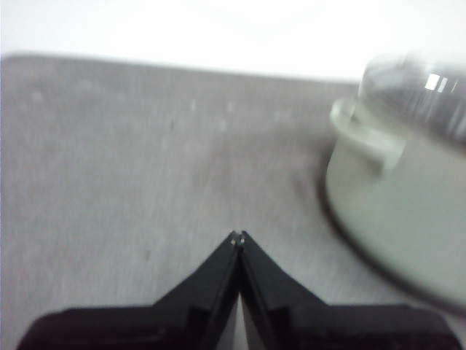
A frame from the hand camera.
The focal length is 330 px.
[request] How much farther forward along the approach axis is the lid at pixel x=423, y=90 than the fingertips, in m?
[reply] 0.260 metres
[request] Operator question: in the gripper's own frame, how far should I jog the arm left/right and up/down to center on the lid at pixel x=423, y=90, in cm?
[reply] 20.3 centimetres right and 3.1 centimetres up
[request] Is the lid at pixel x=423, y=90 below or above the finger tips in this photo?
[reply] above
